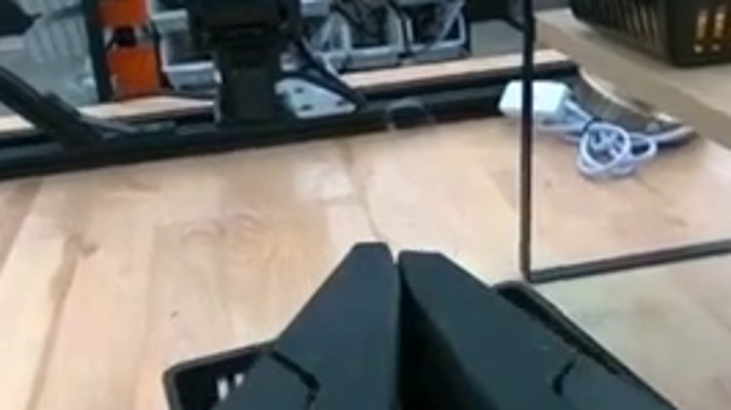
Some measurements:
Prompt: Can you tell how far the point at (355, 218) is from the camera?
Response: 0.586 m.

Prompt: quick q: the point at (658, 213) under 1.3 m from the cam? True or false?
Response: true

Prompt: Tell me the distance from the viewpoint to the point at (427, 92).
Response: 0.790 m.

Prompt: What's the camera's distance to the point at (397, 81)?
Response: 0.812 m or so.

Prompt: Guess how far the point at (726, 144) is from the lens.
Response: 0.286 m.

Prompt: does the point at (581, 372) sit further than 0.04 m away from the lens
True or false?
Response: true

Prompt: Tell me how far into the scene the point at (391, 364) sits, measured from the camera.
Response: That's 0.075 m.

